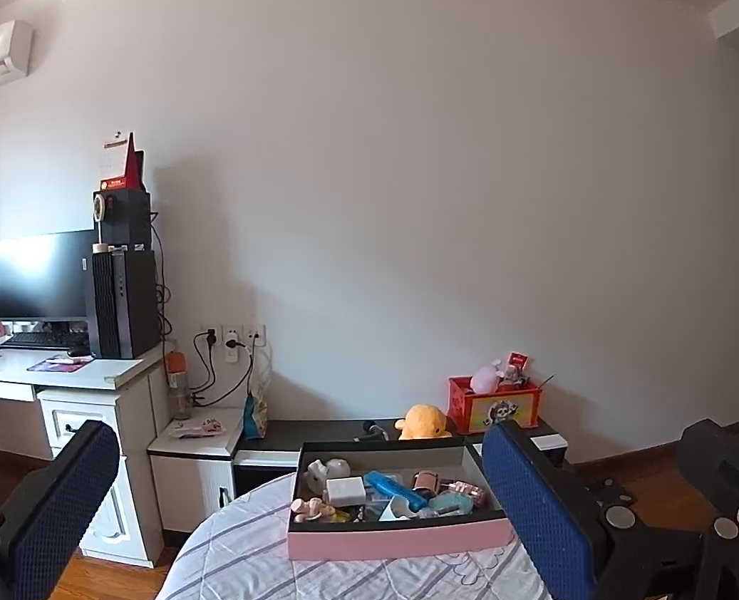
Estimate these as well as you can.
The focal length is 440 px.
Query: Is the distance from the camera to point <504, 222> greater than the distance to point <124, 590>?
A. No
B. Yes
Result: B
Query: Is the distance from the camera to point <637, 438> greater than the distance to point <307, 569>?
A. Yes
B. No
Result: A
Query: Is the distance from the camera to point <207, 575> greater than the distance to point <169, 140>?
A. Yes
B. No
Result: B
Query: How far away from the viewer does point <365, 245> sit?
A. 1.67 m
B. 1.03 m
C. 0.64 m
D. 2.69 m
Result: A
